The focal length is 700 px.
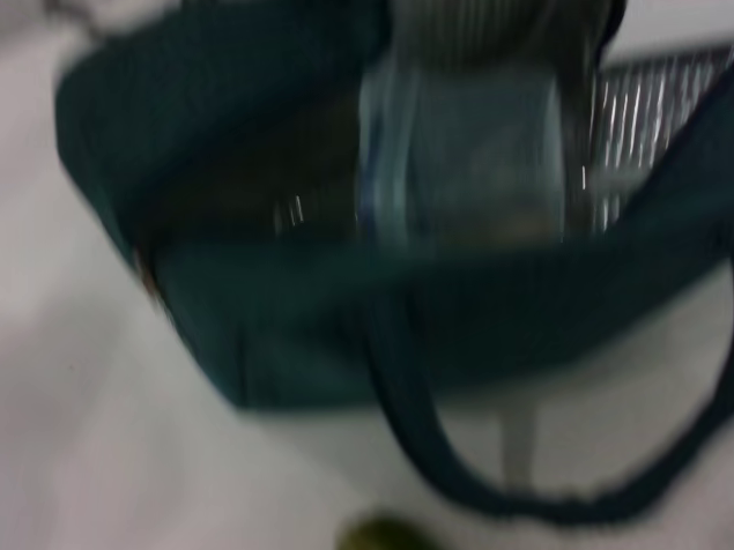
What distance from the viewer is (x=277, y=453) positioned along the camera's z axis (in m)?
0.33

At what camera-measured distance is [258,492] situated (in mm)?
325

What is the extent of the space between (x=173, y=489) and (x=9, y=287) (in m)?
0.21

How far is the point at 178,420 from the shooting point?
36.4 centimetres

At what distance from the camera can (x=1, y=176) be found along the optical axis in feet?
1.79

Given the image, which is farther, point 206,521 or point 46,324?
point 46,324

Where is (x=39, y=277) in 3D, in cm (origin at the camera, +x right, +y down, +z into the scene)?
(-21.2, 0.2, 46.1)

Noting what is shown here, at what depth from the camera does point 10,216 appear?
1.675 ft

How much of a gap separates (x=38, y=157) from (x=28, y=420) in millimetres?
242

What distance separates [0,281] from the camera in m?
0.47

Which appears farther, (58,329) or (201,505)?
(58,329)

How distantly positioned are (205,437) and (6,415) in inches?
4.99

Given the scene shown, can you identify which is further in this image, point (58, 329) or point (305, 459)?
point (58, 329)

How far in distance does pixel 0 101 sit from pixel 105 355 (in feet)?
1.12

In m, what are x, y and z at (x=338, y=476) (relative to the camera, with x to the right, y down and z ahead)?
(-0.013, 0.092, 0.318)

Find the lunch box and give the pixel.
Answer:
[460, 161]

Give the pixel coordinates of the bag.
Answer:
[286, 324]

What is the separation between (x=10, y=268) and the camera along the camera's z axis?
0.47 meters

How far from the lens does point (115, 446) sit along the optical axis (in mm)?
364
